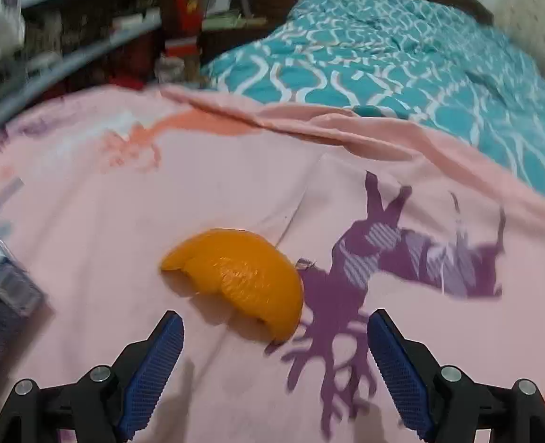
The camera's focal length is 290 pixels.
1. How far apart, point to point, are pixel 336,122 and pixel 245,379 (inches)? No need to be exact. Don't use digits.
eleven inches
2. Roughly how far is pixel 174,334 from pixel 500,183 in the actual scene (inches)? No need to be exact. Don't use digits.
fourteen inches
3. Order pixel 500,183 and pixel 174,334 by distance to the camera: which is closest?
pixel 174,334
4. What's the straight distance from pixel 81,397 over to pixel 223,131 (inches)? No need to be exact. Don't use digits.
twelve inches
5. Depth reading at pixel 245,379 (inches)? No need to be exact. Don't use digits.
five inches
